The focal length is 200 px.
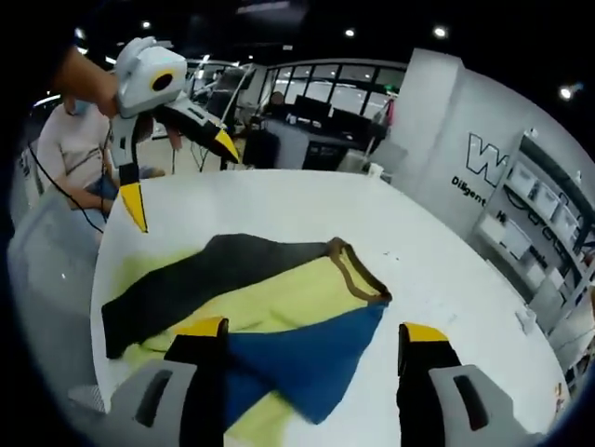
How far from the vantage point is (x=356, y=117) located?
2903 millimetres

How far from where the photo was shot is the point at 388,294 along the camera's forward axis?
30.9 centimetres

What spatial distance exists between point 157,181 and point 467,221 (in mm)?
2770

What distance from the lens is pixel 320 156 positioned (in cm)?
224.2

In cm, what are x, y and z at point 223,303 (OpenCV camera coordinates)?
(-10.1, 8.3, 20.9)

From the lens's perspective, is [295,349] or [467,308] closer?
[295,349]

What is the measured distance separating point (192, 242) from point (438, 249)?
0.689 m

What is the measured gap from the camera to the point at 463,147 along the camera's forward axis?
169.9 centimetres

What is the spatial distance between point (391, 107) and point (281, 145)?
1.564 m

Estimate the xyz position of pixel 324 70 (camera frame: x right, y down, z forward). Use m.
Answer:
(0.412, -3.983, 3.604)

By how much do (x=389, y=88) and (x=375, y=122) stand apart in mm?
1401

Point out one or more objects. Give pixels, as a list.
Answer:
- seated person (80,149)

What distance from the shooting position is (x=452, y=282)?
1.388 feet

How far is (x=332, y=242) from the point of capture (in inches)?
15.30

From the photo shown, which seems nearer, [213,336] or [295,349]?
[213,336]

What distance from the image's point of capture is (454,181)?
6.257ft

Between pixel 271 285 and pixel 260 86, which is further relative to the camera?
pixel 260 86

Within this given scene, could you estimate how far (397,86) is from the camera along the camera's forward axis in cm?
250.8
